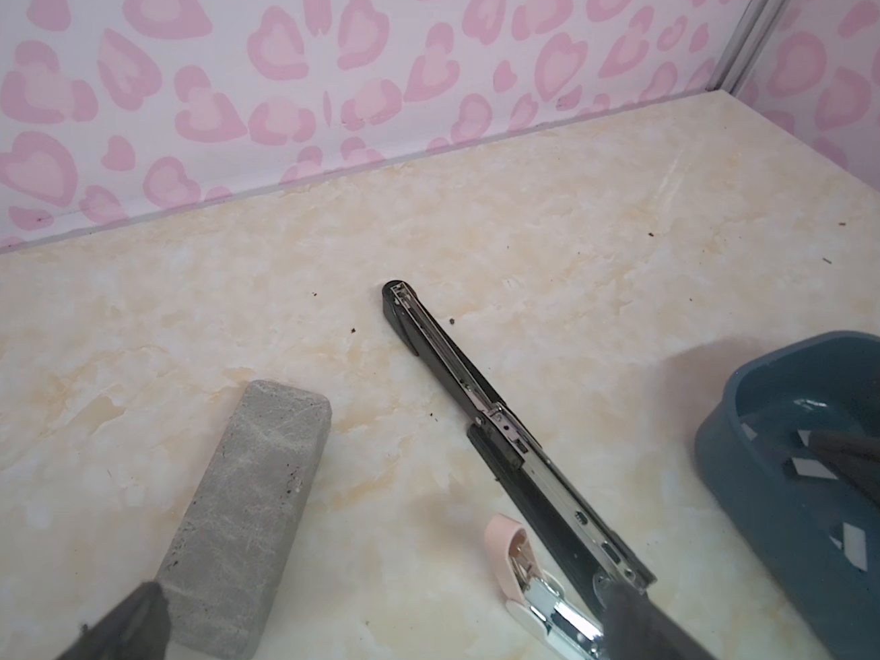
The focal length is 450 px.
Q1. To reach the grey speckled block seen at [229, 551], which way would the blue tray seen at [808, 386] need to slide across the image, right or left?
A: left B: right
A1. A: left

Q2. Tell me whether the blue tray seen at [808, 386] needs to go down or up in the image to reach the grey speckled block seen at [229, 551].
A: up B: down
A2. B: down

